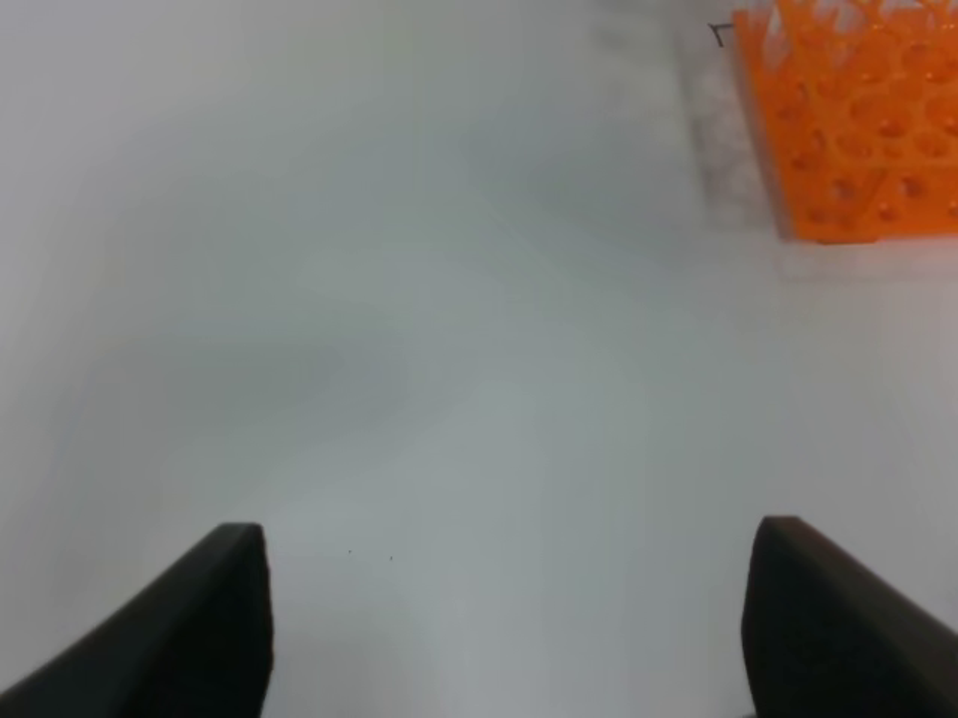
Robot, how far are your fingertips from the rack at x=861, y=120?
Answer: 38.4cm.
